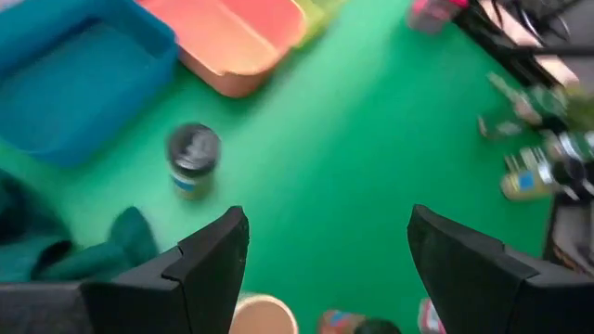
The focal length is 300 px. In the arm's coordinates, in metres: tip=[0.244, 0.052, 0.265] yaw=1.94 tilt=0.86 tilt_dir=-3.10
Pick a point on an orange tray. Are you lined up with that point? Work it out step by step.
Orange tray: at (238, 33)
Where the gripper would land, going straight down: (229, 283)
Gap right in the picture ≈ -0.026 m (measured parallel to the ground, though from here the point appears right of the landing spot)
Gap up in the picture ≈ 0.333 m
Picture right, in the arm's axes = (cos(yaw), sin(yaw)) = (cos(1.94), sin(1.94)) = (-0.361, 0.933)
Picture up, in the arm's axes = (-sin(yaw), cos(yaw)) = (-0.933, -0.361)
Move = gap right · picture right + gap up · picture up = -0.026 · (-0.361, 0.933) + 0.333 · (-0.933, -0.361) = (-0.301, -0.144) m
Target = tip + move = (0.244, 0.052) + (-0.301, -0.144) = (-0.057, -0.092) m
Distance to move = √((-0.301)² + (-0.144)²) = 0.334 m
Lined up (within 0.02 m)? 0.334 ≥ 0.02, so no
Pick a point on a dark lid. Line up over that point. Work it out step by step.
Dark lid: at (192, 147)
Where the gripper would land, going straight down: (229, 283)
Gap right in the picture ≈ -0.056 m
Gap up in the picture ≈ 0.099 m
Picture right, in the arm's axes = (cos(yaw), sin(yaw)) = (cos(1.94), sin(1.94)) = (-0.361, 0.933)
Picture up, in the arm's axes = (-sin(yaw), cos(yaw)) = (-0.933, -0.361)
Move = gap right · picture right + gap up · picture up = -0.056 · (-0.361, 0.933) + 0.099 · (-0.933, -0.361) = (-0.072, -0.088) m
Target = tip + move = (0.244, 0.052) + (-0.072, -0.088) = (0.172, -0.036) m
Distance to move = √((-0.072)² + (-0.088)²) = 0.114 m
Lined up to begin with (within 0.02 m)? 0.114 ≥ 0.02, so no
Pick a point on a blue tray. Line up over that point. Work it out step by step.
Blue tray: at (89, 49)
Where the gripper would land, going straight down: (229, 283)
Gap right in the picture ≈ -0.192 m
Gap up in the picture ≈ 0.251 m
Picture right, in the arm's axes = (cos(yaw), sin(yaw)) = (cos(1.94), sin(1.94)) = (-0.361, 0.933)
Picture up, in the arm's axes = (-sin(yaw), cos(yaw)) = (-0.933, -0.361)
Move = gap right · picture right + gap up · picture up = -0.192 · (-0.361, 0.933) + 0.251 · (-0.933, -0.361) = (-0.165, -0.270) m
Target = tip + move = (0.244, 0.052) + (-0.165, -0.270) = (0.079, -0.218) m
Distance to move = √((-0.165)² + (-0.270)²) = 0.316 m
Lined up to begin with (within 0.02 m)? 0.316 ≥ 0.02, so no
